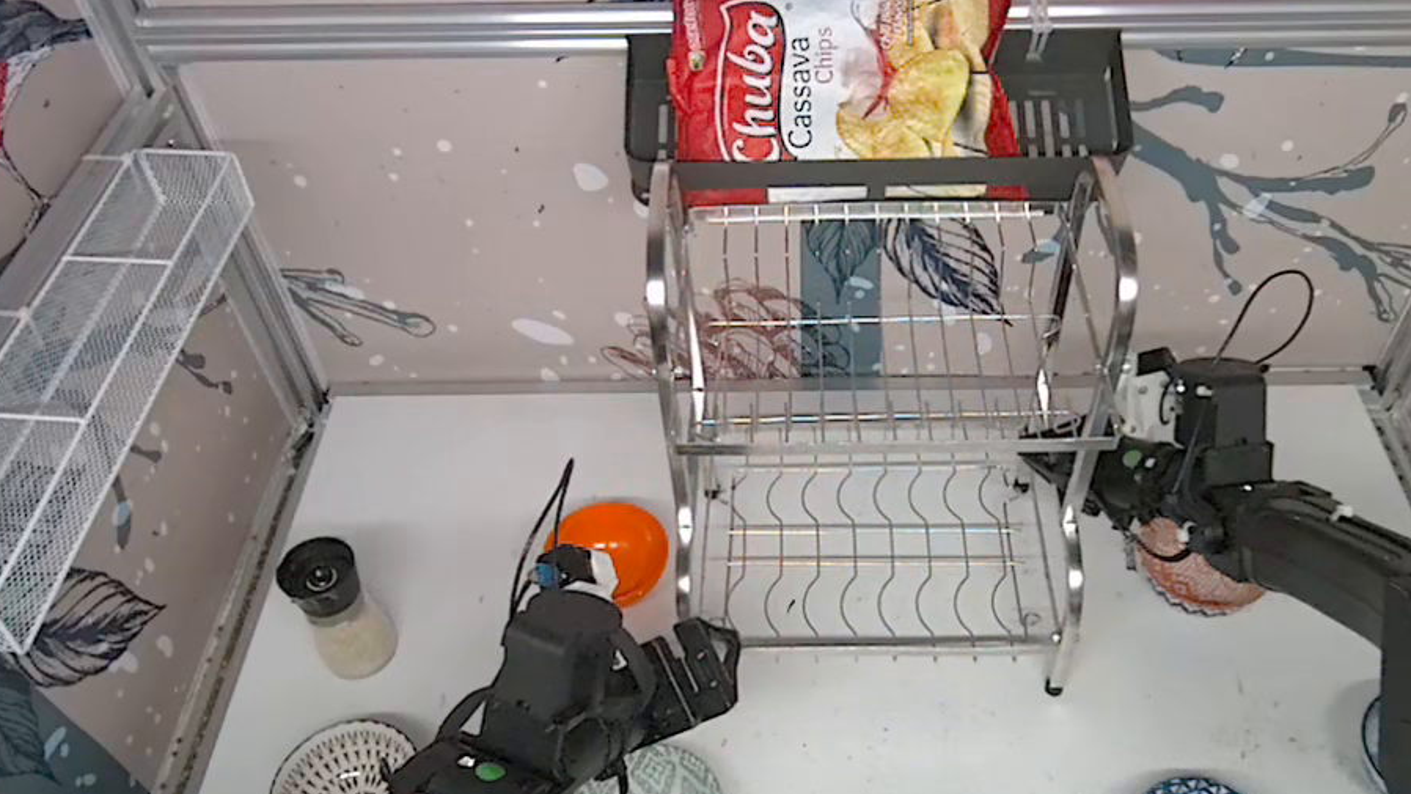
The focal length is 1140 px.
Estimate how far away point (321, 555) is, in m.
0.95
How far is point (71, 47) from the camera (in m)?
0.92
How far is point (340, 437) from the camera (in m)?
1.24
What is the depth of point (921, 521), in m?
1.06
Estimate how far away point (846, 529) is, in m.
1.05
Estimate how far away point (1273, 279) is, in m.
0.82
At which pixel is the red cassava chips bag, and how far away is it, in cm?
(767, 66), 90.8 cm
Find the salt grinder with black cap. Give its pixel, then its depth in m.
(322, 576), 0.948 m
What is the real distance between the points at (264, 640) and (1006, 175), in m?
0.78
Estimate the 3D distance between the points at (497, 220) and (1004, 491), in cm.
56.9
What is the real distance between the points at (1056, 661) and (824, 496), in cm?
26.2
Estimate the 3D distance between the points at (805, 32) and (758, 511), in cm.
42.5
